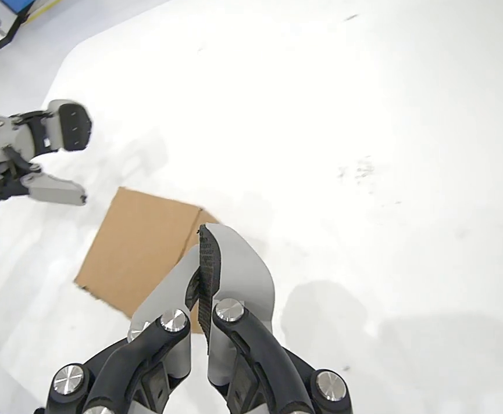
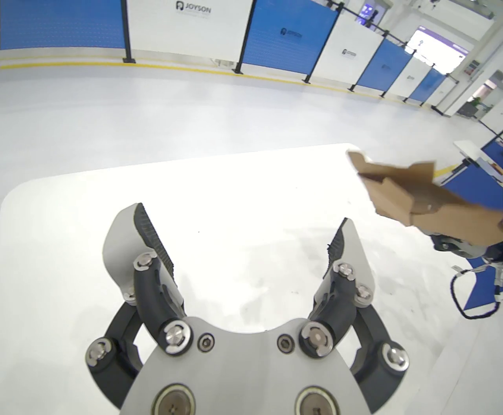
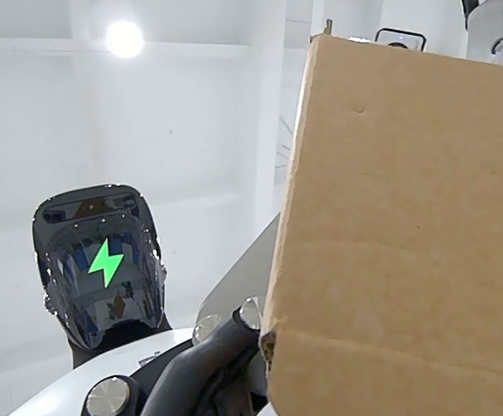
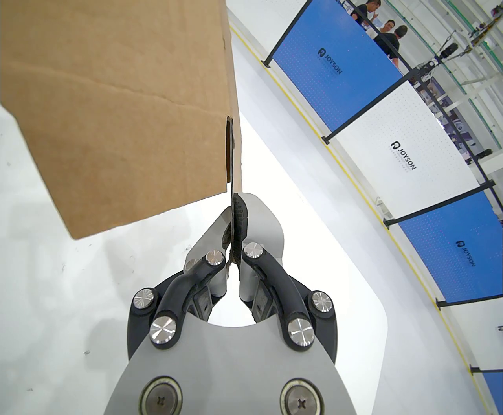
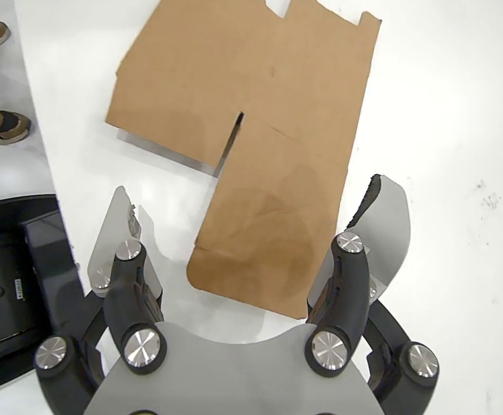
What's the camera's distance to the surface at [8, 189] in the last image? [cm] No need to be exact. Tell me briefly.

Estimated at 45 cm.

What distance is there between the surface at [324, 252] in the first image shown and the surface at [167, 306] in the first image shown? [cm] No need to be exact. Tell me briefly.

Best guess: 15 cm.

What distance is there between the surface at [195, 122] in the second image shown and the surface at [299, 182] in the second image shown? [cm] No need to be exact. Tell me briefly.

Straight line: 150 cm.

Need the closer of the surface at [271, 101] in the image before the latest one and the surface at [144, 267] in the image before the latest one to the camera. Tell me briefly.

That would be the surface at [144, 267] in the image before the latest one.

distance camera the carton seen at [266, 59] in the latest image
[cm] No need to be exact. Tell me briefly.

Approximately 17 cm.

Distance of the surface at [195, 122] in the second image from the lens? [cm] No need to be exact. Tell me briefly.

That's 167 cm.

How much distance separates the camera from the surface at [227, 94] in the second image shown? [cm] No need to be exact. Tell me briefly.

It's 217 cm away.

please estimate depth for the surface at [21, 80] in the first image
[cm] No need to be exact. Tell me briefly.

It's roughly 226 cm from the lens.

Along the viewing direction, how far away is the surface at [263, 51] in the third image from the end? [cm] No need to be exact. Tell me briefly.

Looks like 368 cm.

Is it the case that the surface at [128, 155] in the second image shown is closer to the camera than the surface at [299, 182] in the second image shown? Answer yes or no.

no

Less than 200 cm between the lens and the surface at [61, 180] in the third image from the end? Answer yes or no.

no

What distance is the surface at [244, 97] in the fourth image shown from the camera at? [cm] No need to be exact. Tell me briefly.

The depth is 183 cm.

